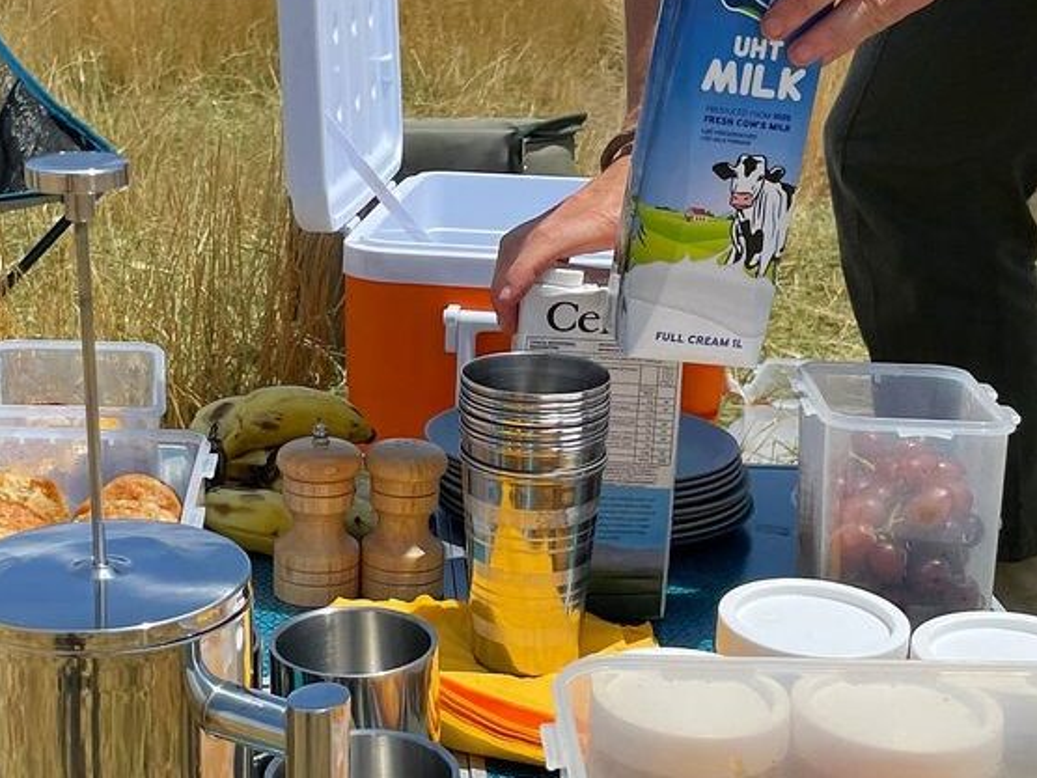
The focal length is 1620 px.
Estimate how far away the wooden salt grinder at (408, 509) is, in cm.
126.3
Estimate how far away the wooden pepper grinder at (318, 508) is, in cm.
126.4
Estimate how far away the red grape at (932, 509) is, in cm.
114.1
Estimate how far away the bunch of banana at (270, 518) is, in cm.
139.7
